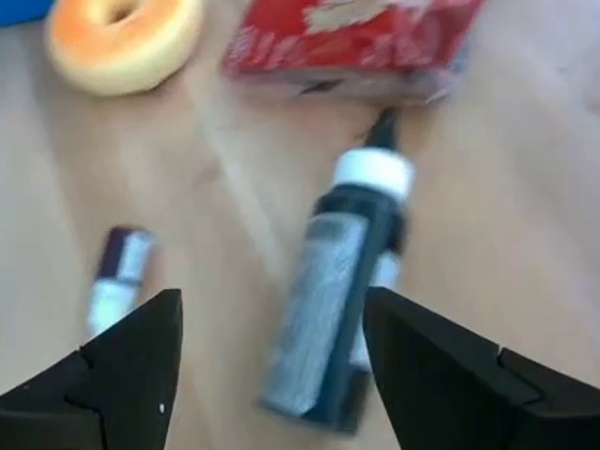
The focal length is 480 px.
What is the separation between the fingertips and the dark bottle located at (335, 317)? I need it in metres. Just the number. Answer: 0.044
